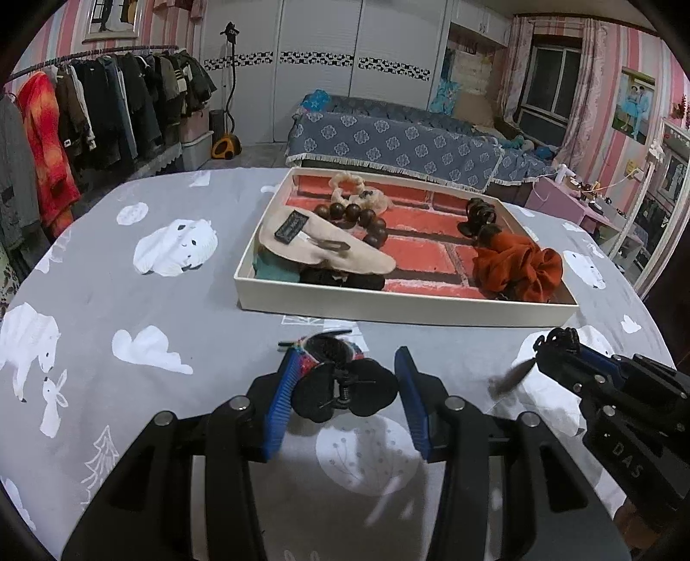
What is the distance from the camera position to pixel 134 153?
1.093 m

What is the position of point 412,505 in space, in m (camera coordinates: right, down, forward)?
(0.039, 0.129, 0.110)

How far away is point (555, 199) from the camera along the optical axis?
132.2 cm

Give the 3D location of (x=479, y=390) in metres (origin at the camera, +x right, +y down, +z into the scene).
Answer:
(0.101, 0.081, 0.171)

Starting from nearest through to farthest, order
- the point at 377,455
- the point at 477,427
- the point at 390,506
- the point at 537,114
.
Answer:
the point at 477,427 → the point at 390,506 → the point at 377,455 → the point at 537,114

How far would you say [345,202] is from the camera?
327mm

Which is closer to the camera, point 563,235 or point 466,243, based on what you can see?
point 466,243

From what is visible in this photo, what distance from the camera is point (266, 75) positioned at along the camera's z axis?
241.5 cm

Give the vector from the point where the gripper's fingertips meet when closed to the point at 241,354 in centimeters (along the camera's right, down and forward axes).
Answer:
(-7.5, 1.7, 4.6)

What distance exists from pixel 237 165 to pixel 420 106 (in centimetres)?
240.2

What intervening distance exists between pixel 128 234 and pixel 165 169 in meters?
2.157

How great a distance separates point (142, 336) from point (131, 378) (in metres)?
0.039

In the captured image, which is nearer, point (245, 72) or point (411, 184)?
point (411, 184)

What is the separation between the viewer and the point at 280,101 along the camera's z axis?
268.2 cm

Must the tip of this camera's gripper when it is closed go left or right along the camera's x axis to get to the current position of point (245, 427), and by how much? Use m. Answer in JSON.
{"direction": "left", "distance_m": 0.029}

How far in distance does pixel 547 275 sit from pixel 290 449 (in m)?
0.285

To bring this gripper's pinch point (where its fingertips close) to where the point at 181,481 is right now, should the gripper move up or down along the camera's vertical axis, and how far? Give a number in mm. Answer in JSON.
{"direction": "down", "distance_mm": 19}

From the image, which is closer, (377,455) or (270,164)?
(377,455)

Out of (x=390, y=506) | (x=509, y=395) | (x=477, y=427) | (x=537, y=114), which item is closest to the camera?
(x=477, y=427)

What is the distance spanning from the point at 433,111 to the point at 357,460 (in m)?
3.768

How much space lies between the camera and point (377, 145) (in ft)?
4.409

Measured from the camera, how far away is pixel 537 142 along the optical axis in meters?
2.128

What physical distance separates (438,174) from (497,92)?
269.9cm

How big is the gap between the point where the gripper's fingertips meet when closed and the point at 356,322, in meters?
0.081

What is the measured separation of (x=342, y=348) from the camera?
0.113 meters

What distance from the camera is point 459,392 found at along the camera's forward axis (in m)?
0.170

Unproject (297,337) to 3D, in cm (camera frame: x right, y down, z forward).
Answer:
(-3.6, 4.0, 19.5)
